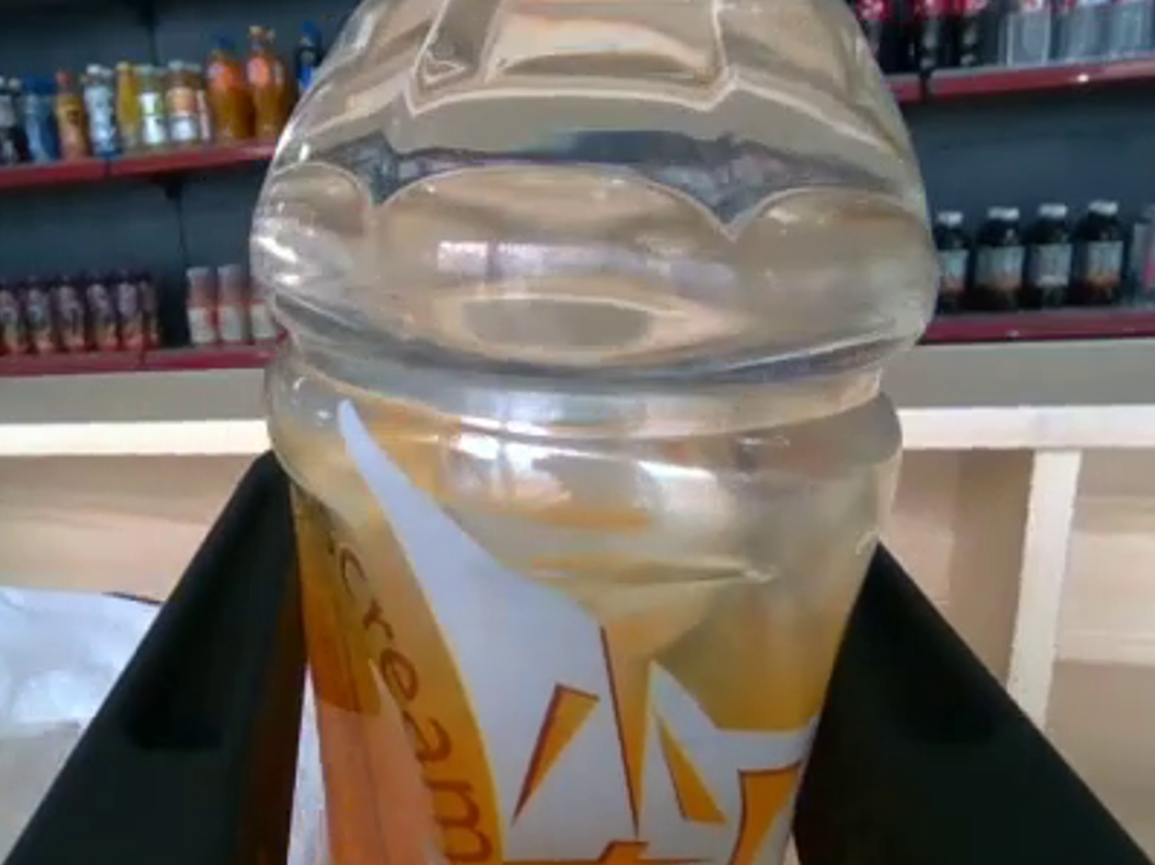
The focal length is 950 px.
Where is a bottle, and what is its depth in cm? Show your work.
Location: (1051, 245)
Opposite edges: (1044, 305), (1055, 204)
Size in pixels = √((1055 − 1044)² + (305 − 204)²) = 102 px
True size ≈ 16.4 cm
Depth = focal length × true size / size in pixels = 950 × 16.4 / 102 = 152.7 cm
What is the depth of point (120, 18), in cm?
191.3
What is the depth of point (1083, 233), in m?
1.562
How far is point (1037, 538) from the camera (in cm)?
41.3
